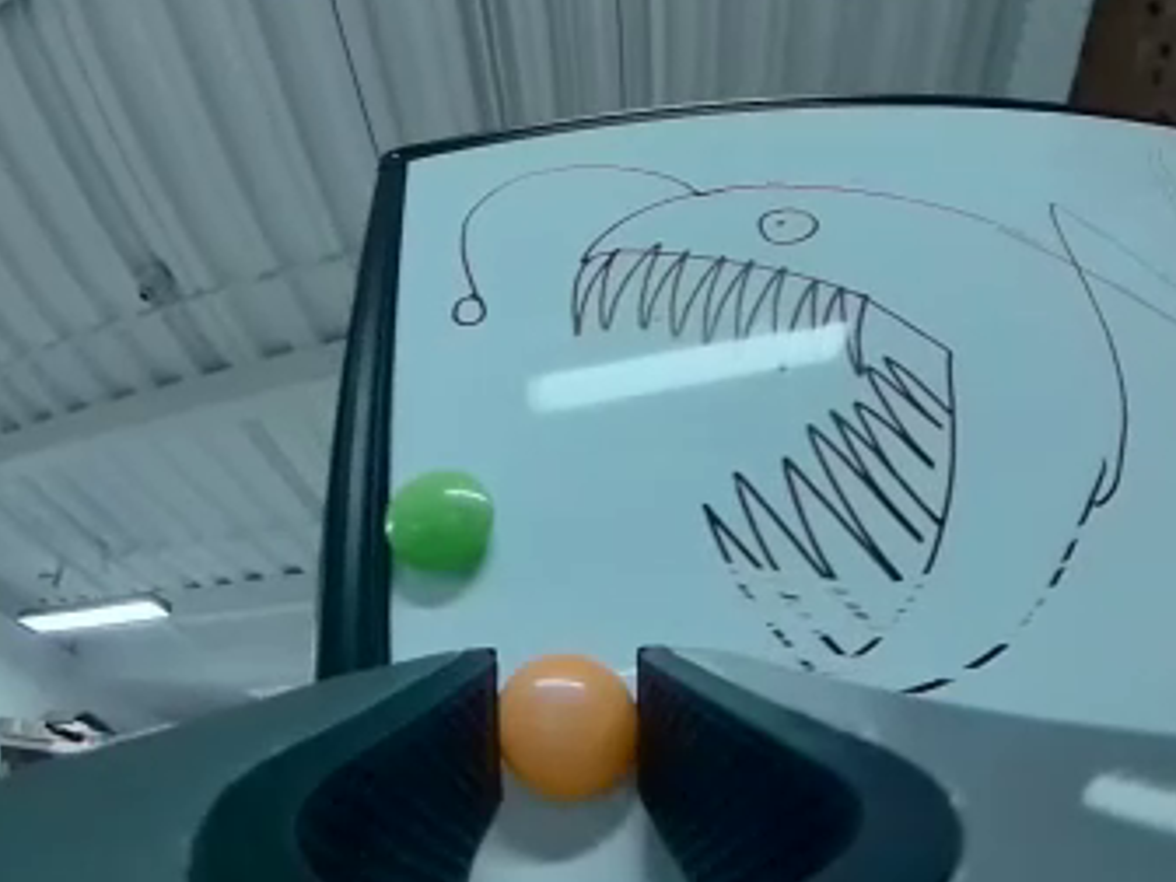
Ignore everything else; how wide is the green magnet near (446, 526)? I need it in centimeters. A rough figure will do.
3 cm
Camera distance of the green magnet near (446, 526)? I need it in centimeters. A rough figure will do.
13 cm
From where this photo was taken, how far away is the orange magnet near (572, 726)? I need it in centimeters. A rough figure will do.
10 cm
